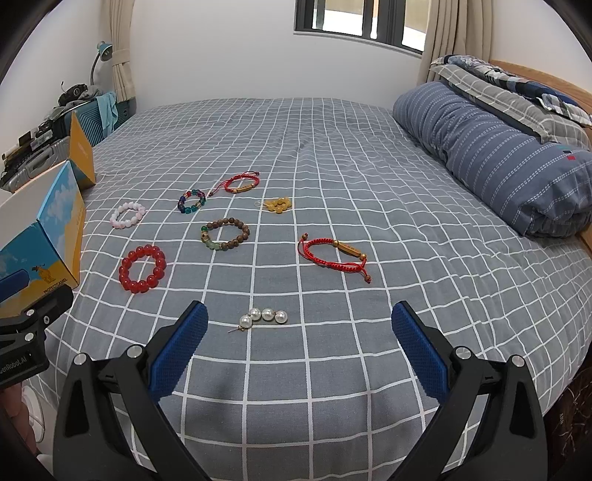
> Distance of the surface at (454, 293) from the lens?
230 millimetres
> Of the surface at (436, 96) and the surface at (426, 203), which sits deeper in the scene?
the surface at (436, 96)
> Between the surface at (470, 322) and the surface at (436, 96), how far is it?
795 millimetres
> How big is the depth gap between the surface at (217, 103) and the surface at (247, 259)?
673 millimetres
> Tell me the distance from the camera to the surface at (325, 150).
597 millimetres
